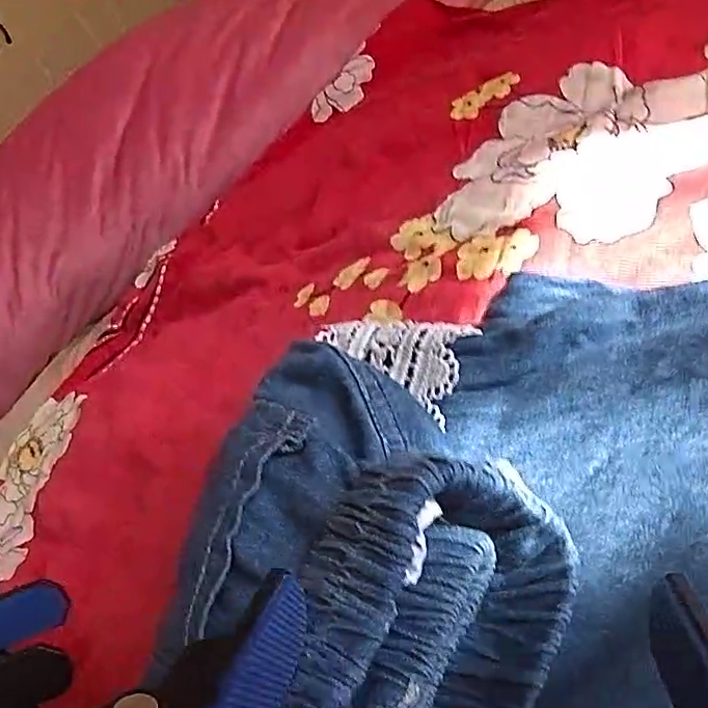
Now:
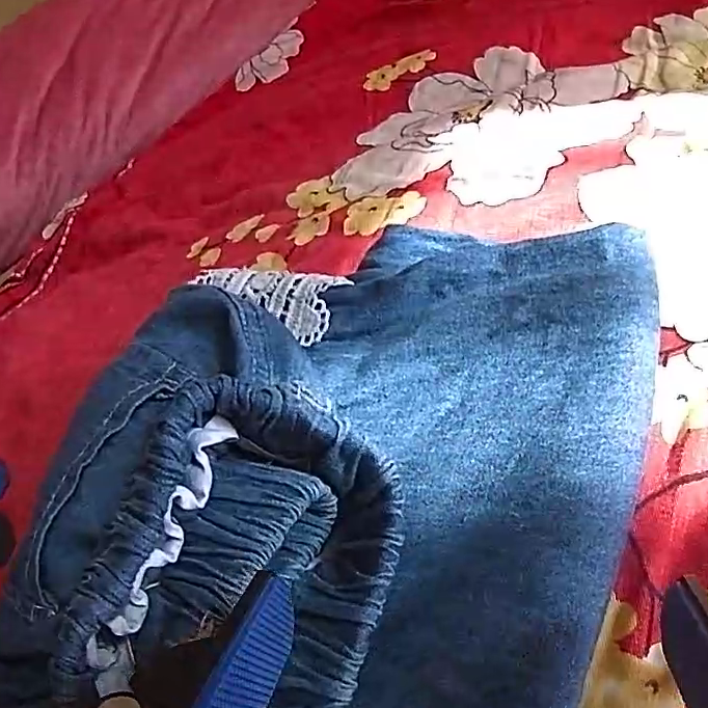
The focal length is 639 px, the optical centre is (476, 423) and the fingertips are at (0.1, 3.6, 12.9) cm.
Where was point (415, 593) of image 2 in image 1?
[580, 656]
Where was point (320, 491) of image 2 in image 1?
[486, 546]
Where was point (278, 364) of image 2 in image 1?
[405, 424]
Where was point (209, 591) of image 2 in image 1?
[406, 654]
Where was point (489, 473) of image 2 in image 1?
[644, 534]
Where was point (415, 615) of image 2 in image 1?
[581, 676]
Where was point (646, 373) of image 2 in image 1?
out of view
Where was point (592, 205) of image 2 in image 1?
[706, 235]
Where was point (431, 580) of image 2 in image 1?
[594, 643]
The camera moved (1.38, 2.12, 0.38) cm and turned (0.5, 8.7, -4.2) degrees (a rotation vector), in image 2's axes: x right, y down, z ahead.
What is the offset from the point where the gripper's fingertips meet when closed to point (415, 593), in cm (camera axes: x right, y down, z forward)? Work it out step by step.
Same point in image 1: (580, 656)
Lens distortion: too large to triangulate
Estimated depth ≈ 15.8 cm
Right of the camera = (x − centre x) × depth ÷ focal length = (415 − 476) × 15.8 ÷ 639 = -1.5 cm
Down from the camera = (y − centre y) × depth ÷ focal length = (593 − 423) × 15.8 ÷ 639 = 4.2 cm
From the fingertips = (right, down, depth) − fingertips = (-1.5, 4.2, 15.8) − (0.1, 3.6, 12.9) = (-1.6, 0.6, 2.9) cm
Between the fingers? no
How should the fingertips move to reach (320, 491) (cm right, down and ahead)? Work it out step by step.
Same point in image 1: (486, 546)
Lens distortion: small
Corrected for the turn = (486, 546) rotated by (-0.5, -8.7, 4.2) degrees = (379, 550)
Disparity in x = 379 − 320 = 59 px
Pixels from centre = 379 − 476 = -97 px
Depth = (focal length × move right − pixels from centre × move ahead) ÷ disparity = (639 × 1.38 − (-97) × 0.38) ÷ 59 = (881.82 − (-36.86)) ÷ 59 = 918.68 ÷ 59 = 15.6 cm
Right of the camera = (x − centre x) × depth ÷ focal length = (320 − 476) × 15.6 ÷ 639 = -3.8 cm
Down from the camera = (y − centre y) × depth ÷ focal length = (491 − 423) × 15.6 ÷ 639 = 1.7 cm
From the fingertips = (right, down, depth) − fingertips = (-3.8, 1.7, 15.6) − (0.1, 3.6, 12.9) = (-3.9, -1.9, 2.7) cm
Between the fingers? no
